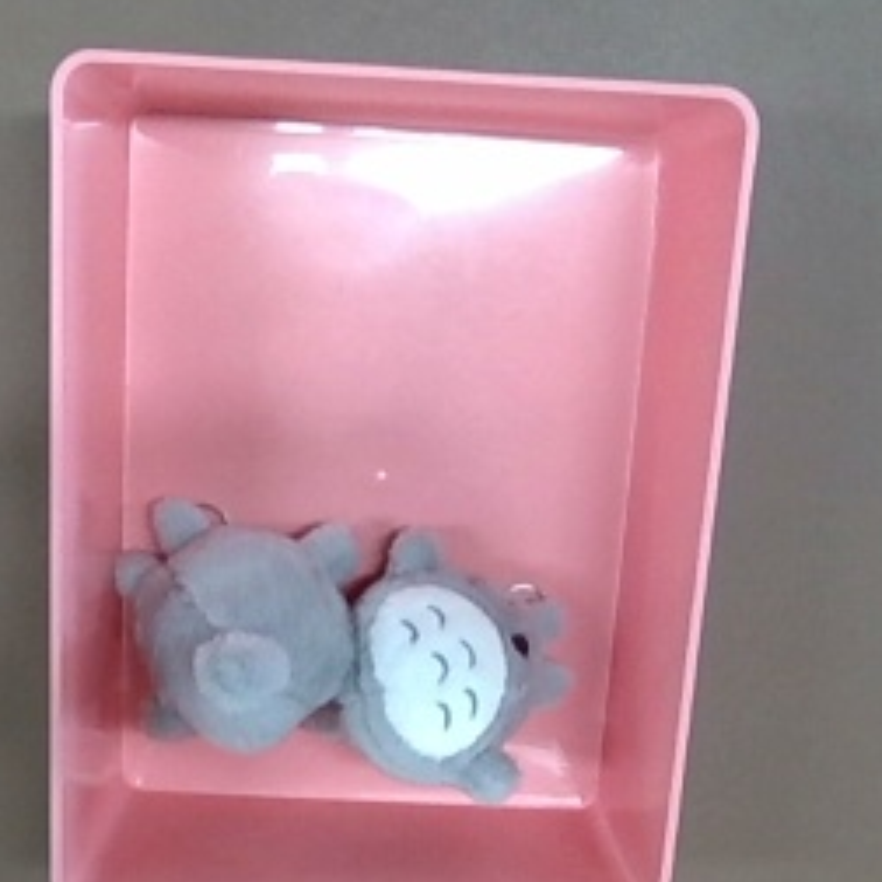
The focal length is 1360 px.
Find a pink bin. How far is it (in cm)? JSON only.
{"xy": [379, 299], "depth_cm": 56.8}
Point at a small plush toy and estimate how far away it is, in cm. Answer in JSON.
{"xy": [239, 614], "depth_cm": 53.3}
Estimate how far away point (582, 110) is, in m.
0.497
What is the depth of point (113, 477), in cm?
57.1
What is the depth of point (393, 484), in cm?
58.8
